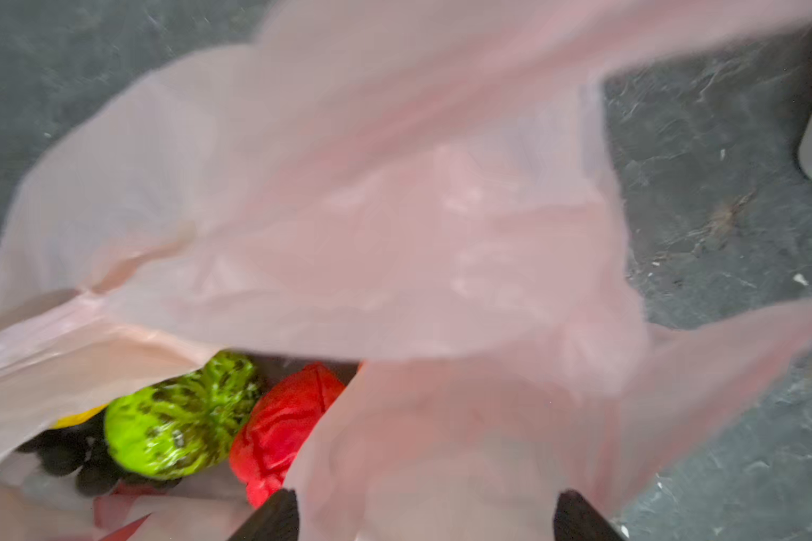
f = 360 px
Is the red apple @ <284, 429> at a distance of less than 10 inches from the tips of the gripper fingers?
yes

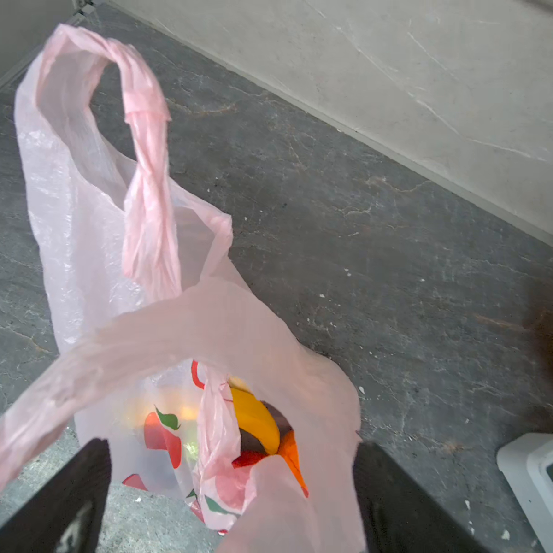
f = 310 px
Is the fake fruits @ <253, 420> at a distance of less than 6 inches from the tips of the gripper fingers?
no

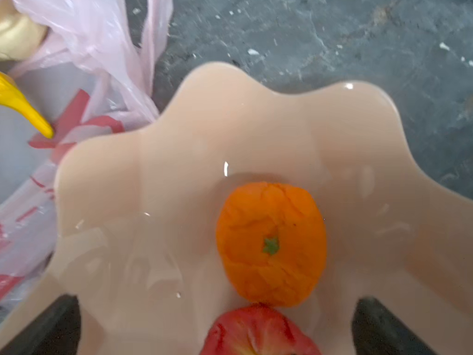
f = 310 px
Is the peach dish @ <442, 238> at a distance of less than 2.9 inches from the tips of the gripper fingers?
no

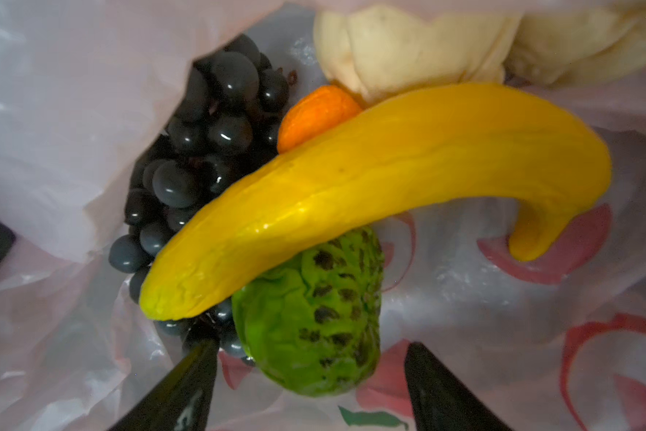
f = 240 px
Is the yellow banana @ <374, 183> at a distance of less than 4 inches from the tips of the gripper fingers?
yes

